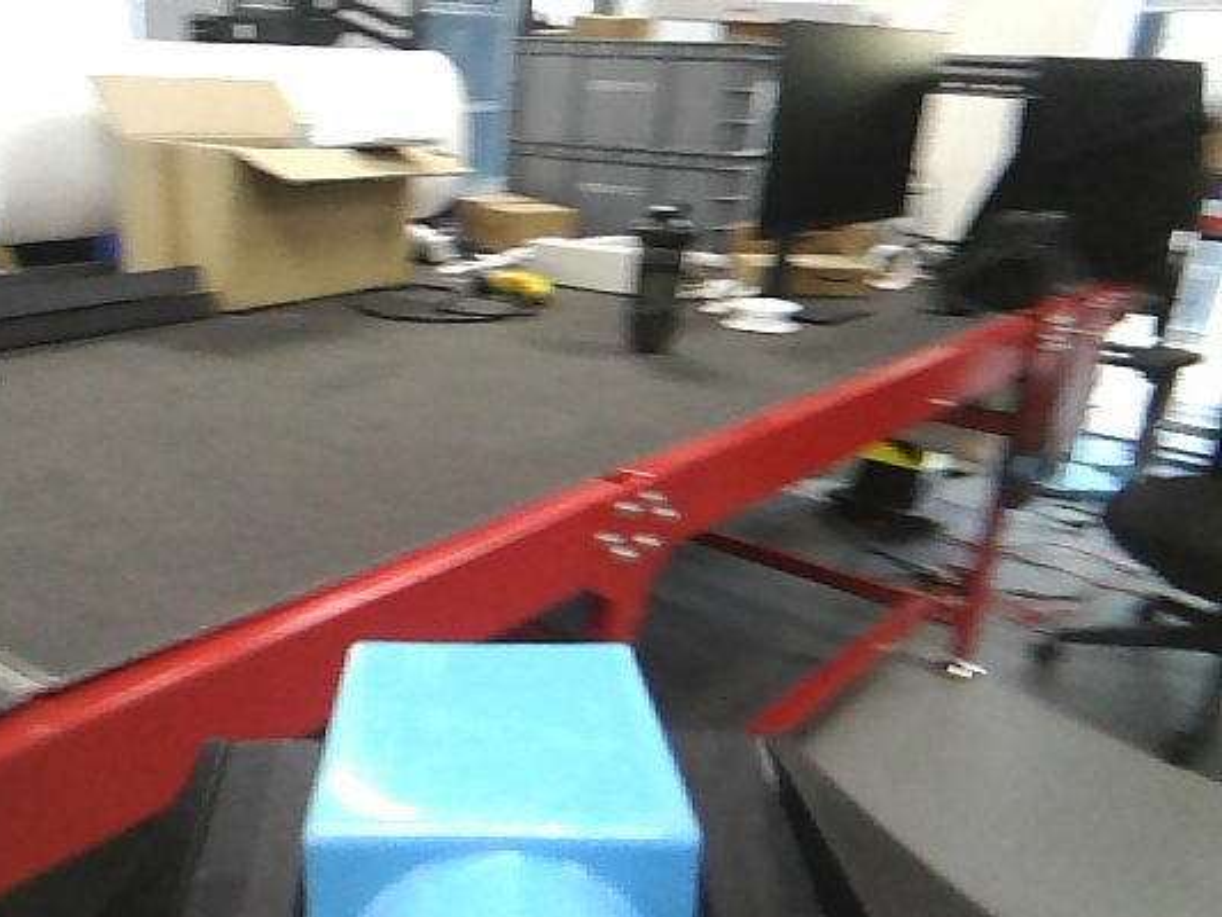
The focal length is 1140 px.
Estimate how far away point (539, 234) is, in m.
2.267
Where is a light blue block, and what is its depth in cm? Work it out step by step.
Pixel: (466, 750)
Endpoints: (306, 834), (696, 820)
Span in pixels = sqrt((696 - 306)^2 + (834 - 820)^2) = 390 px
True span ≈ 3.2 cm
Distance = focal length * true span / span in pixels = 1140 * 3.2 / 390 = 9.4 cm
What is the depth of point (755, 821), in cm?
10.7
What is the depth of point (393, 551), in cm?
95.5
